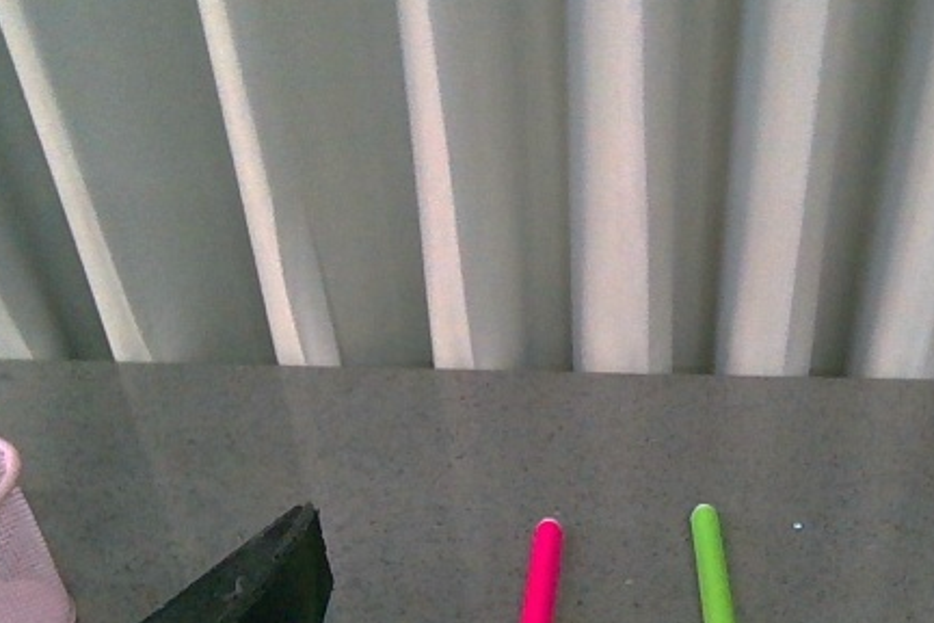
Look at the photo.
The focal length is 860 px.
My camera shows the pink pen @ (x=543, y=567); should I move up or down in this frame to point straight at it?
Shift down.
distance left right from fingers to the pink pen @ (x=543, y=567)?
Should be 3.6 cm left.
